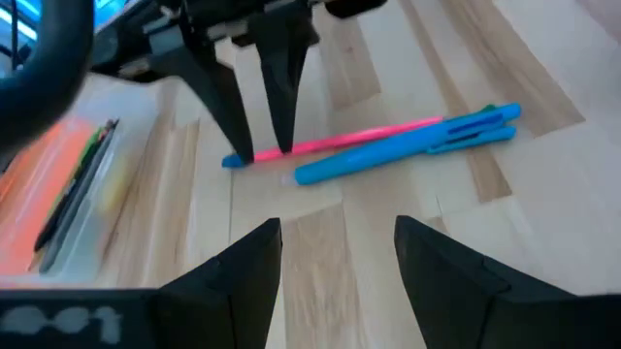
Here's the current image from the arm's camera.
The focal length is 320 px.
<question>Which one, the blue pen seen at (477, 129) or the grey pen seen at (65, 222), is not the rightmost of the two? Format: JSON</question>
<answer>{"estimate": "the grey pen"}</answer>
<question>If a vertical line swept across the image from right to left, which would it hit last: the grey pen seen at (65, 222) or the blue pen seen at (477, 129)? Format: JSON</question>
<answer>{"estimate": "the grey pen"}</answer>
<question>If y increases upward from the bottom of the image, is the y of the blue pen seen at (477, 129) minus the y of the grey pen seen at (65, 222) positive or negative? Format: JSON</question>
<answer>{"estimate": "positive"}</answer>
